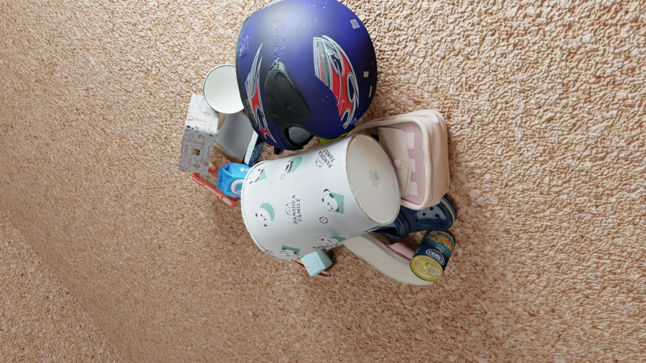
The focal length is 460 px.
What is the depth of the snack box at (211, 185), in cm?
133.1
